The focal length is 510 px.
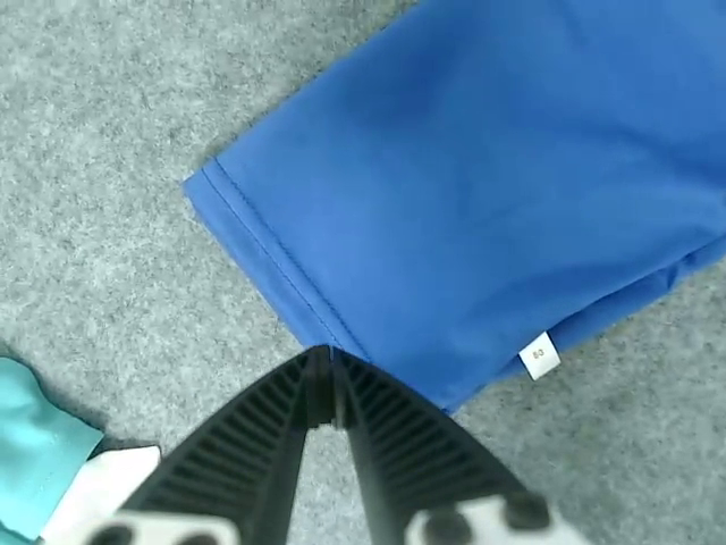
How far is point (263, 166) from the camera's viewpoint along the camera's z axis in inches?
8.53

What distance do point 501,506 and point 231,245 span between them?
0.174 metres

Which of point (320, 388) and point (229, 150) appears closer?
point (320, 388)

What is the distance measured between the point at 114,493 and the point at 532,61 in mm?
264

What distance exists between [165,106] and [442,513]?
0.200m

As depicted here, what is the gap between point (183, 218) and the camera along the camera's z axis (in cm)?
22.4

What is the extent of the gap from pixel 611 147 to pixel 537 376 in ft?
0.333

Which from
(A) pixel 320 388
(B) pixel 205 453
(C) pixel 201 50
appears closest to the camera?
(B) pixel 205 453

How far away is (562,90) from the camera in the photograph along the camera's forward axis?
204 millimetres

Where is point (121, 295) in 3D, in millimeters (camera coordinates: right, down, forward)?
(-109, 10, 233)

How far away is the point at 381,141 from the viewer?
21.2cm

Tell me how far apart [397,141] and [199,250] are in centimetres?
9.8

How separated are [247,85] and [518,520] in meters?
0.192

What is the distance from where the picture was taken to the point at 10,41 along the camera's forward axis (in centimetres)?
21.5

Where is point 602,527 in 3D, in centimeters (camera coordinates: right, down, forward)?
(11.2, 11.7, 23.8)

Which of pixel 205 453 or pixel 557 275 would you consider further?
pixel 557 275

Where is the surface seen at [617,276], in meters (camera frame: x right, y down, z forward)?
(0.106, 0.001, 0.214)

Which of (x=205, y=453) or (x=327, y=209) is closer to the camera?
(x=205, y=453)

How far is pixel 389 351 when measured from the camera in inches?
8.99

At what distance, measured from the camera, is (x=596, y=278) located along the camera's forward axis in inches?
8.44

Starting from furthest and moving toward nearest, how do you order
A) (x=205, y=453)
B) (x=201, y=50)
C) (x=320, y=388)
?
1. (x=201, y=50)
2. (x=320, y=388)
3. (x=205, y=453)

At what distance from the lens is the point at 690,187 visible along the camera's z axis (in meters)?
0.208

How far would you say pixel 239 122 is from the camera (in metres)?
0.216
